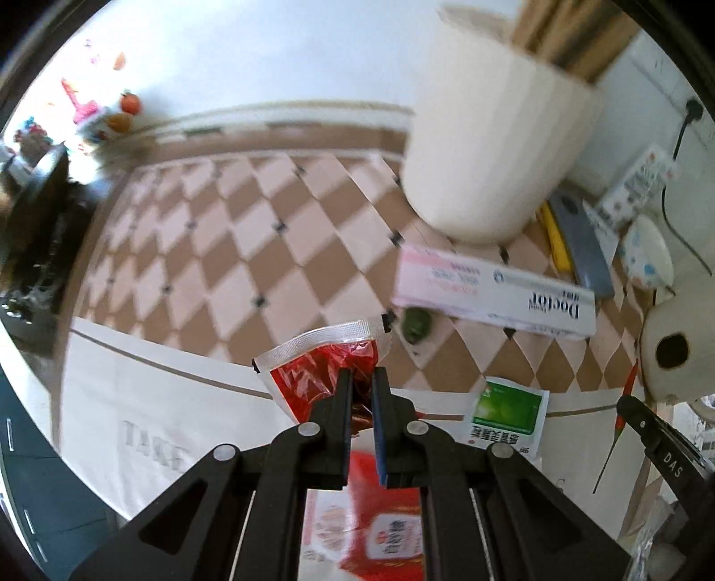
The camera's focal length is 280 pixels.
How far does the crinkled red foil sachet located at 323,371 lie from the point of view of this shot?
12.9 cm
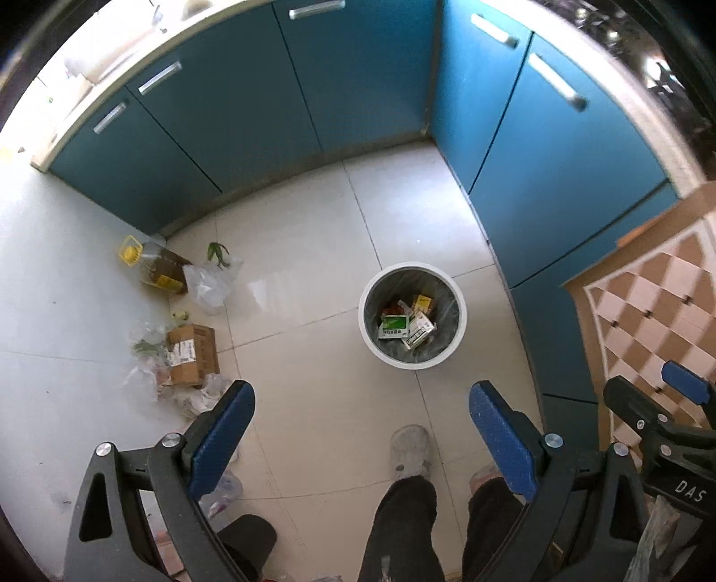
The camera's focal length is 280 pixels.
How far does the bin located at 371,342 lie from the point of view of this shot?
55.6 cm
